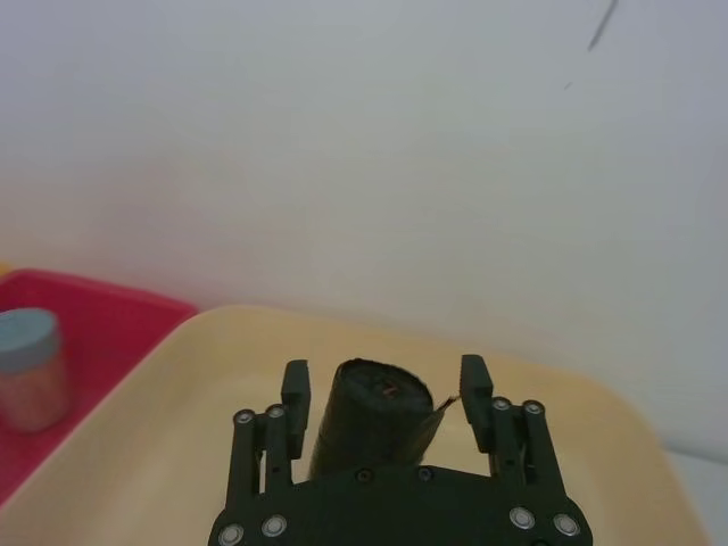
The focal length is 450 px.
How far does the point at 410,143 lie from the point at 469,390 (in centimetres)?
19.6

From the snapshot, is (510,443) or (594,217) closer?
(510,443)

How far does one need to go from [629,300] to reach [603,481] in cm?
12.1

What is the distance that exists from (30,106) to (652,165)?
0.483 meters

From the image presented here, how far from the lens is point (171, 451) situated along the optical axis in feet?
0.914

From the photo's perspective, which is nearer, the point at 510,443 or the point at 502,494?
the point at 502,494

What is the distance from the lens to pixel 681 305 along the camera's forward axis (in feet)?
0.961

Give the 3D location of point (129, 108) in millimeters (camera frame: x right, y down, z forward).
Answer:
(-186, -132, 357)

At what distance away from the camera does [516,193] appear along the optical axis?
296 mm

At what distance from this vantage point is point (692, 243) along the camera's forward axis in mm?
274

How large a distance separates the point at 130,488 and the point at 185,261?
21.2cm

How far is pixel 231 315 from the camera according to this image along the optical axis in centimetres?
31.8

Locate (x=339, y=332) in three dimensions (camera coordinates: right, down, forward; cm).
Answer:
(-1.5, 4.3, 32.5)

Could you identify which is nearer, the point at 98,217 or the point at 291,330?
the point at 291,330

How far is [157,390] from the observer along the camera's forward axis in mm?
265

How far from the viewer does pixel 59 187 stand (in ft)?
1.370

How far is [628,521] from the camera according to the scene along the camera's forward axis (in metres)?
0.265

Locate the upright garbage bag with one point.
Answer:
[364, 438]
